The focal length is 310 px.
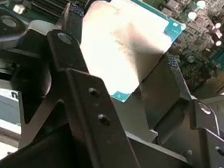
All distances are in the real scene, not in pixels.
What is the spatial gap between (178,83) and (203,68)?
22.9cm

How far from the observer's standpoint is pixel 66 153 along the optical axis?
7.4 centimetres

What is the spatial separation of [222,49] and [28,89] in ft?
0.906

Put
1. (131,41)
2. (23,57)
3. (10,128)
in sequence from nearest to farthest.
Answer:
(23,57), (131,41), (10,128)

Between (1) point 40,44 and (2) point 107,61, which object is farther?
(2) point 107,61

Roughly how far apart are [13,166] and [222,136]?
0.085 meters

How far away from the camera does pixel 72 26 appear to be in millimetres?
128

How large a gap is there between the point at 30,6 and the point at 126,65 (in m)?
0.171

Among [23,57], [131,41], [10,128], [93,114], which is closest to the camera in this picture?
[93,114]

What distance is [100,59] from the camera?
5.90 inches

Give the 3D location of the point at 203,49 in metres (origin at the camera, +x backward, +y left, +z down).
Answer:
(-0.342, -0.099, -0.037)

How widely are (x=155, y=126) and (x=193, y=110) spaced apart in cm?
2.1

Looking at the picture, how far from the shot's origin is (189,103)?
130 mm

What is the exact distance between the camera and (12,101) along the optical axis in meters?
0.224

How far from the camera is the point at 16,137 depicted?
0.200m

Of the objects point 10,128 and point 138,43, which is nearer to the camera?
point 138,43

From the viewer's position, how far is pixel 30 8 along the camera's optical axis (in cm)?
29.4

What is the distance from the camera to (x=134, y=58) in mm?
154

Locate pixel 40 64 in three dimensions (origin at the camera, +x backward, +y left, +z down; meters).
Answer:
(-0.107, 0.025, -0.007)

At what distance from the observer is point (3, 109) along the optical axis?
0.206m

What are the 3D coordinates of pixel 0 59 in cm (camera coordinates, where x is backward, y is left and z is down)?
(-10.0, 3.7, -0.8)
